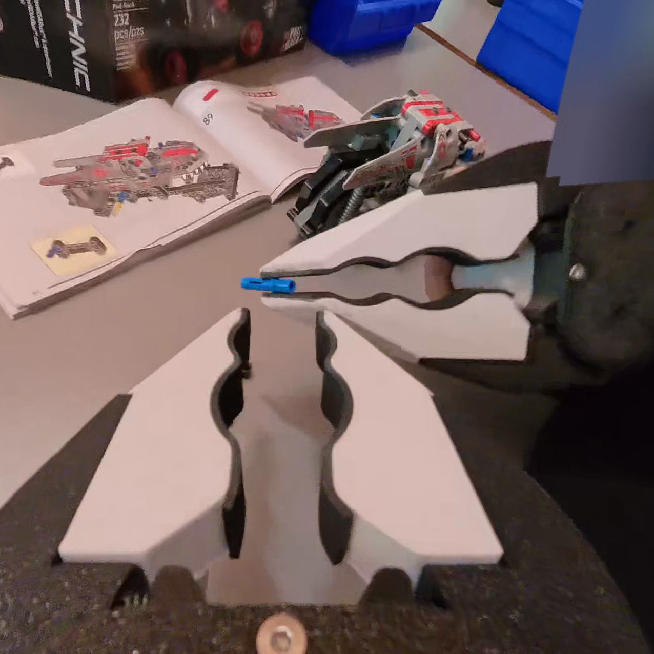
The point at (251, 343) is how far from the camera? (in millimeters) Digits only.

249

At what distance from the camera does the point at (223, 528) appear? (in millimeters) Digits only.

66

Of the point at (21, 196) and the point at (277, 160), is the latter farther from the camera?

yes

Please report how much more distance separates the camera from the point at (31, 406) than from the point at (504, 470). (in millimeters) Digits only.

102

Along the viewing direction, how far away is the point at (287, 506)? (in millimeters) Digits only.

200

